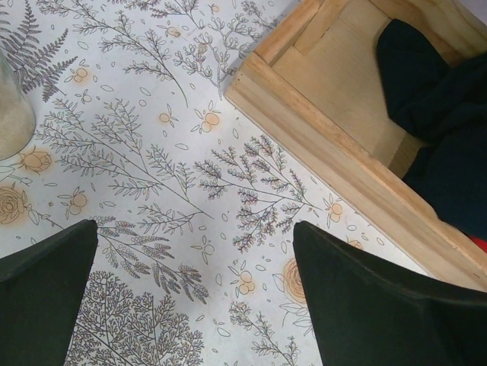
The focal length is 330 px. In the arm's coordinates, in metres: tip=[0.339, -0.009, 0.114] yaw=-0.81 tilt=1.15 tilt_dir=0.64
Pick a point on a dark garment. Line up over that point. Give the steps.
Dark garment: at (453, 104)
Going straight down, the gripper lands at: (162, 247)
Error right in the picture ≈ 0.259 m
Error up in the picture ≈ 0.130 m
Picture right, in the arm's axes = (cos(yaw), sin(yaw)) = (cos(-0.81), sin(-0.81)) = (0.689, -0.724)
Picture up, in the arm's axes = (-sin(yaw), cos(yaw)) = (0.724, 0.689)
Move = error right * picture right + error up * picture up = 0.259 * (0.689, -0.724) + 0.130 * (0.724, 0.689) = (0.273, -0.098) m
Target = tip + move = (0.339, -0.009) + (0.273, -0.098) = (0.612, -0.107) m
Distance to move = sqrt(0.273^2 + (-0.098)^2) = 0.290 m
Lined up to begin with (within 0.02 m)? 0.290 >= 0.02, so no
